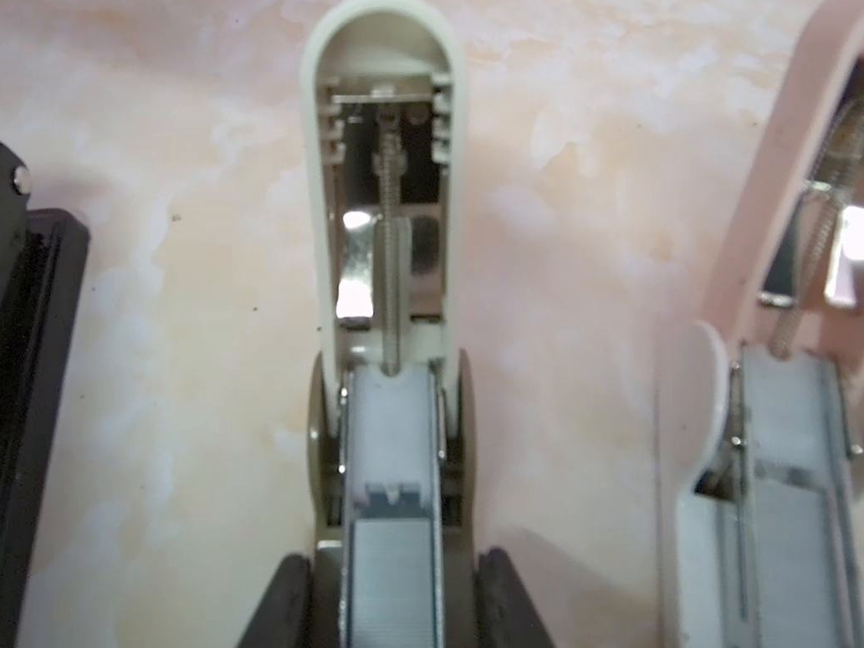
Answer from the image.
- Moving the cream stapler near (375,12) only sideways to close the gap with the open pink stapler near (775,171), does it go left or right?
- Right.
- Were the open pink stapler near (775,171) and the cream stapler near (375,12) swapped, would the camera then see the cream stapler near (375,12) to the left or right of the open pink stapler near (775,171)?
- Right.
